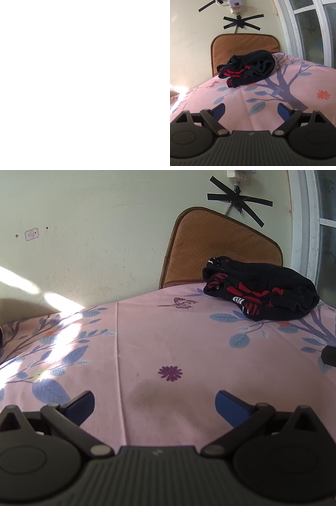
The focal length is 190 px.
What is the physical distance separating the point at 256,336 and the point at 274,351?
39 millimetres

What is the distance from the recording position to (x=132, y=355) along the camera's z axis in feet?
0.773

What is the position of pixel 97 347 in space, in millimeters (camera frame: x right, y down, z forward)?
(-101, 12, 261)

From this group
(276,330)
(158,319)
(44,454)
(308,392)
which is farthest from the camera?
(158,319)

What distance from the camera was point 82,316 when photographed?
0.370 m

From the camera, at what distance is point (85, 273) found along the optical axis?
0.376 meters

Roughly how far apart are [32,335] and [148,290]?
28.1cm

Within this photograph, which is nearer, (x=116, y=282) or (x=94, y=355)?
(x=94, y=355)

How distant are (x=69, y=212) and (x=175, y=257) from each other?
0.845 feet

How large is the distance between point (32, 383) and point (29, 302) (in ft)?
0.868

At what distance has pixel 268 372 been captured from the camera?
0.192 m

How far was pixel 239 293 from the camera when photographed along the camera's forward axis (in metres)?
0.306

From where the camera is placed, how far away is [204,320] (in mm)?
300

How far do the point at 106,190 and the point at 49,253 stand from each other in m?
0.181

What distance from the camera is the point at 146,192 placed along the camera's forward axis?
328 mm

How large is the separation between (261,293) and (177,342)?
17.3 centimetres

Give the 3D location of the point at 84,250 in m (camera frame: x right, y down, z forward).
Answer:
(-0.175, -0.190, 0.351)

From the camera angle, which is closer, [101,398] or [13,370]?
[101,398]

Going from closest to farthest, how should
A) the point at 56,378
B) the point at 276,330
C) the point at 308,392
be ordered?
the point at 308,392, the point at 56,378, the point at 276,330

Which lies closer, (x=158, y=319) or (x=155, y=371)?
(x=155, y=371)

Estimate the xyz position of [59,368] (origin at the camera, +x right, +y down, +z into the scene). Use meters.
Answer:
(-0.140, 0.039, 0.219)

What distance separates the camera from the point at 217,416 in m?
0.152

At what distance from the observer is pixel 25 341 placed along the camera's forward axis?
30.0 centimetres
